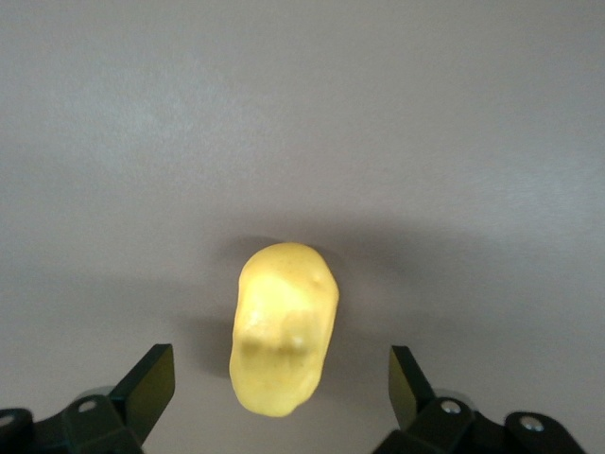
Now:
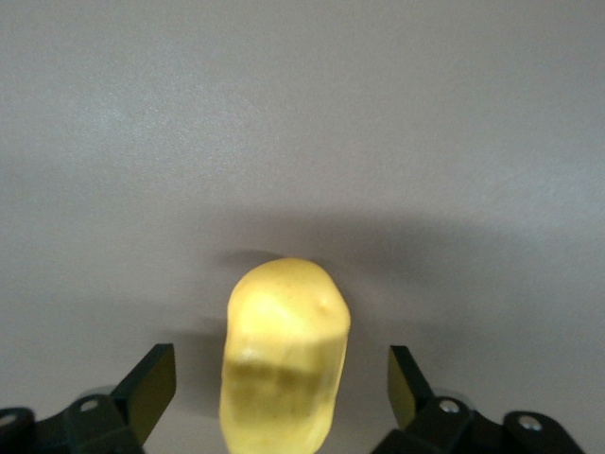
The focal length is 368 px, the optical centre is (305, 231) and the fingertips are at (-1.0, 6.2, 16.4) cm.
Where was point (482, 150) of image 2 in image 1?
[473, 161]
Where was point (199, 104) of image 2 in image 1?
[219, 112]
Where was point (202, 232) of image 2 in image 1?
[217, 219]
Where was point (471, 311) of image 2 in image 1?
[458, 307]
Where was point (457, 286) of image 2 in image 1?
[446, 284]
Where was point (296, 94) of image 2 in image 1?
[300, 106]
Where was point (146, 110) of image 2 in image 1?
[174, 115]
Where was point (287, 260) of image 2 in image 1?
[289, 244]
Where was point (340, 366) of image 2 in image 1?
[330, 332]
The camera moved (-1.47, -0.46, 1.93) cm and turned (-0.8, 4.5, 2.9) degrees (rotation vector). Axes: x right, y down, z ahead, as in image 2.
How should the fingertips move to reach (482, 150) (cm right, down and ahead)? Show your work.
In image 1: (473, 161)
Lens distortion: small
Without the rotation = (473, 161) rotated by (0.8, -4.5, -2.9) degrees = (436, 150)
Parallax in x = 436 - 482 = -46 px
Pixels from centre = 436 - 305 = 131 px
Depth = (focal length * move right - pixels from centre * move ahead) / parallax = (368 * (-1.47) - 131 * 1.93) / (-46) = (-540.96 - 252.83) / (-46) = -793.79 / (-46) = 17.3 cm
Right of the camera = (x - centre x) * depth / focal length = (482 - 305) * 17.3 / 368 = 8.3 cm
Down from the camera = (y - centre y) * depth / focal length = (150 - 231) * 17.3 / 368 = -3.8 cm
From the fingertips = (right, down, depth) - fingertips = (8.3, -3.8, 17.3) - (-1.0, 6.2, 16.4) = (9.3, -10.0, 0.9) cm
Between the fingers? no
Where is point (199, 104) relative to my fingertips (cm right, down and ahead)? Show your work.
In image 1: (219, 112)
Lens distortion: small
Without the rotation = (219, 112) rotated by (0.8, -4.5, -2.9) degrees = (181, 109)
Parallax in x = 181 - 199 = -18 px
Pixels from centre = 181 - 305 = -124 px
Depth = (focal length * move right - pixels from centre * move ahead) / parallax = (368 * (-1.47) - (-124) * 1.93) / (-18) = (-540.96 - (-239.32)) / (-18) = -301.64 / (-18) = 16.8 cm
Right of the camera = (x - centre x) * depth / focal length = (199 - 305) * 16.8 / 368 = -4.8 cm
Down from the camera = (y - centre y) * depth / focal length = (104 - 231) * 16.8 / 368 = -5.8 cm
From the fingertips = (right, down, depth) - fingertips = (-4.8, -5.8, 16.8) - (-1.0, 6.2, 16.4) = (-3.8, -12.0, 0.4) cm
Between the fingers? no
